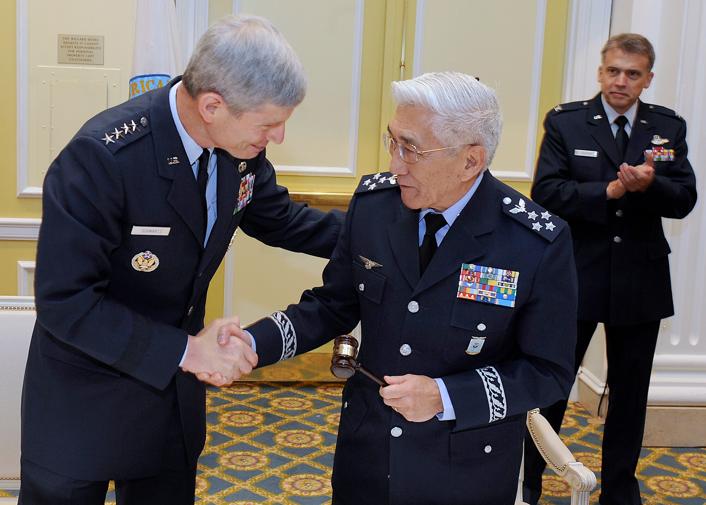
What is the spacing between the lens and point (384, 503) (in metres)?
1.57

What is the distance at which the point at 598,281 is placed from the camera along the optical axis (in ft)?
9.68

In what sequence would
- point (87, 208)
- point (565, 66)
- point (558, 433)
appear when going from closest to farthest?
point (87, 208), point (558, 433), point (565, 66)

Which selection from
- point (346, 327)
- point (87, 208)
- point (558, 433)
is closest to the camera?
point (87, 208)

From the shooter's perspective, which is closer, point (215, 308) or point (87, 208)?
point (87, 208)

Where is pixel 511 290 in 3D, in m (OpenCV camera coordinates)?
(0.35, 0.08, 1.51)

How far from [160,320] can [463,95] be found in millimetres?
876

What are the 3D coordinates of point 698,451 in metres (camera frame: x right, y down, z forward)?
(1.83, 1.06, 3.65)

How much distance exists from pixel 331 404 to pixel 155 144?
2857mm

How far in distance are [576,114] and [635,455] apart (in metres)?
1.51

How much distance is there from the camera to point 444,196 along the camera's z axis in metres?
1.58

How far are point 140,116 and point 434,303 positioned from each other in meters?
0.79

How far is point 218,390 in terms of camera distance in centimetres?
431

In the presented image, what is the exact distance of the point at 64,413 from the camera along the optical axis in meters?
1.56

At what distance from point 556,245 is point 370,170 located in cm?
287

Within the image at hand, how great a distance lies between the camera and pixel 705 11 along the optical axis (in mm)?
3518

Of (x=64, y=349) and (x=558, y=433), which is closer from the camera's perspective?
(x=64, y=349)

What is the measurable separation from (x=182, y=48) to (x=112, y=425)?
2.83m

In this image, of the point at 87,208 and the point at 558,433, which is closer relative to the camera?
the point at 87,208

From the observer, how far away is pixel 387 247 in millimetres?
1619

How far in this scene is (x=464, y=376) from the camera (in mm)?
1496

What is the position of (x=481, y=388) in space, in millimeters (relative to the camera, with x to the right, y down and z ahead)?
(276, 291, 1474)

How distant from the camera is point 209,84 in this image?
1.46 meters
